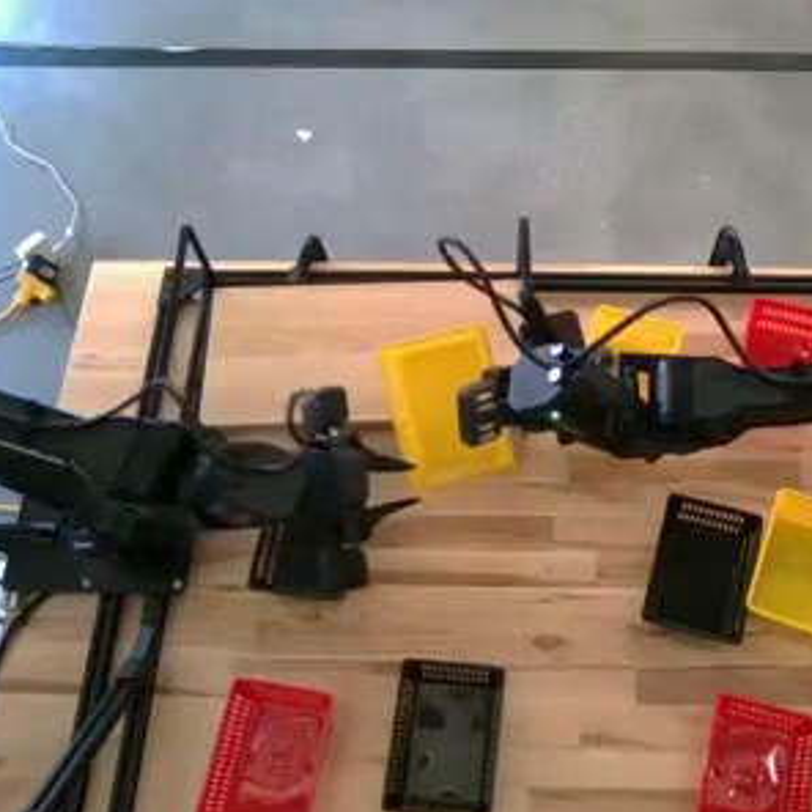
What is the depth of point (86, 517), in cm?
88.1
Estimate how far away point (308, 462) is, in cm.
76.0
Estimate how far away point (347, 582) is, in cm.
77.4
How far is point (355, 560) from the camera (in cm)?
78.0
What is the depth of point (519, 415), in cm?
83.3
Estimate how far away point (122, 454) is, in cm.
70.8
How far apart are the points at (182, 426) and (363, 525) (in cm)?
18.1
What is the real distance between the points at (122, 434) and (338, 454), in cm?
17.5
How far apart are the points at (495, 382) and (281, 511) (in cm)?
22.0
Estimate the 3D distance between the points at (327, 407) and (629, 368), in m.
0.278
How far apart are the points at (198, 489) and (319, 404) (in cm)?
14.3
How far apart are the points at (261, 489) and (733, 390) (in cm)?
38.0
